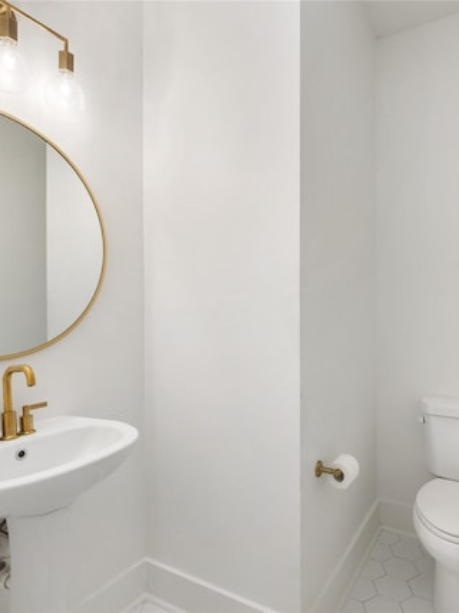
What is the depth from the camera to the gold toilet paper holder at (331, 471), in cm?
135.4
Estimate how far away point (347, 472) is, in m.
1.389
